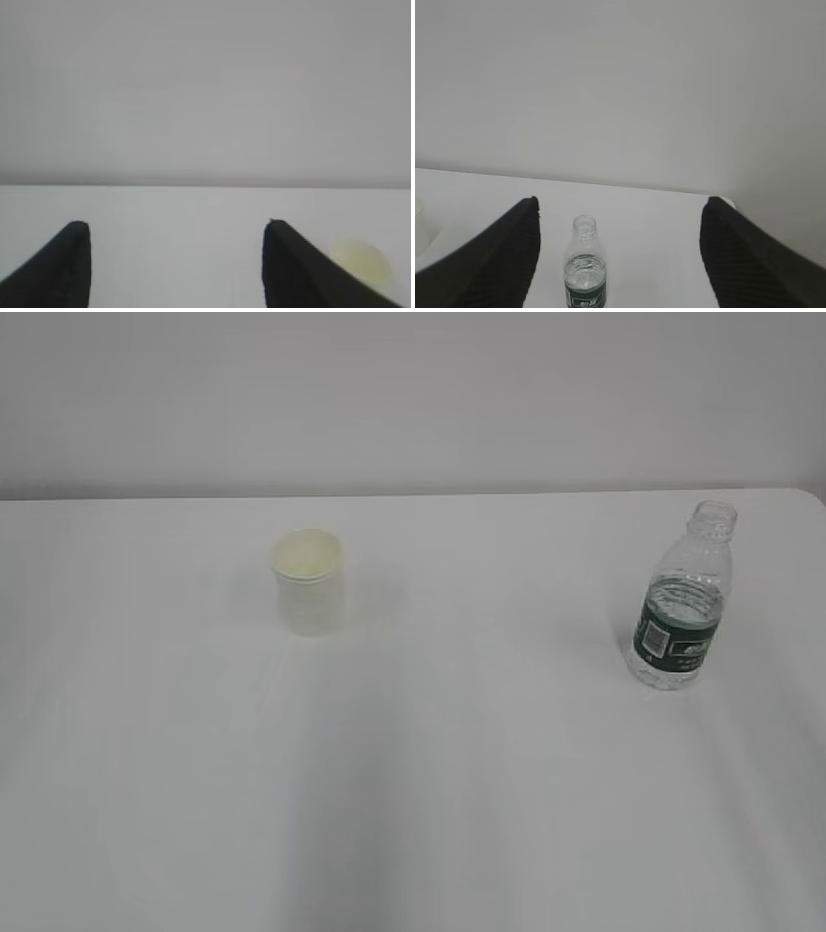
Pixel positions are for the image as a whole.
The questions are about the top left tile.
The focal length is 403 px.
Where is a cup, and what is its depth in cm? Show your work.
Pixel: (361, 259)
Edges: (337, 242), (392, 281)
Span in pixels = √((392 - 337)² + (281 - 242)²) = 67 px
Real span ≈ 8.2 cm
Depth = focal length × real span / span in pixels = 403 × 8.2 / 67 = 49.3 cm
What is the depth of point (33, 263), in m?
0.092
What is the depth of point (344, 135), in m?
0.662
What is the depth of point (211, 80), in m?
0.604
